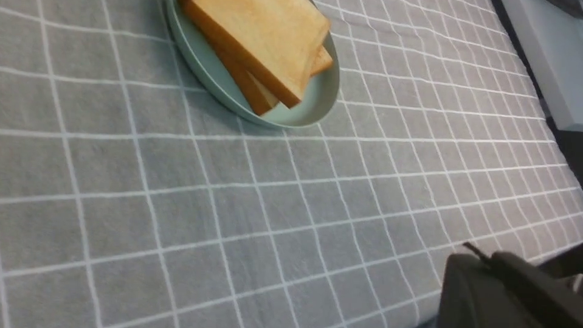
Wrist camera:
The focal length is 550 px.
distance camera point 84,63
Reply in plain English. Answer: From the lens, point 84,63 is about 14.3 in away.
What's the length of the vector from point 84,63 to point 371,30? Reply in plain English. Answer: Measured point to point, point 84,63 and point 371,30 are 14.7 in apart.
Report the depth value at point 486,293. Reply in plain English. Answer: From the lens, point 486,293 is about 3.9 in away.
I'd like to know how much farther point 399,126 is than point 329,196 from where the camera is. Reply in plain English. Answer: The offset in depth of point 399,126 relative to point 329,196 is 4.8 in.
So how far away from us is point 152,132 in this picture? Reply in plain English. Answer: The camera is separated from point 152,132 by 15.0 in.
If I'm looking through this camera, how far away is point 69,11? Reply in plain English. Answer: The range from the camera to point 69,11 is 14.4 in.
